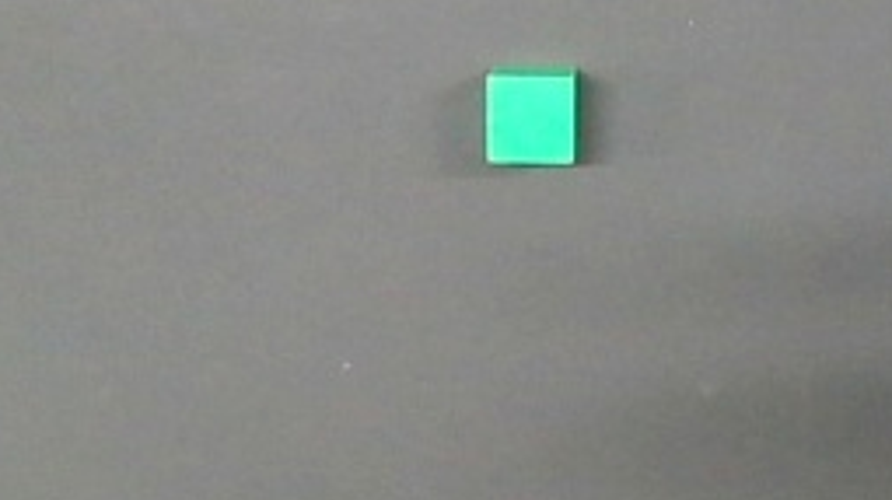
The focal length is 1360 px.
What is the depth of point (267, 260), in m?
0.584
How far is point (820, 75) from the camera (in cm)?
57.1
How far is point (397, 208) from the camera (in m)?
0.580
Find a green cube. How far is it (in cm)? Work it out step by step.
Pixel: (529, 124)
Endpoints: (531, 68), (531, 166)
Size in pixels = 166 − 68 = 98 px
Actual size ≈ 4.0 cm
Depth = focal length × actual size / size in pixels = 1360 × 4.0 / 98 = 55.5 cm
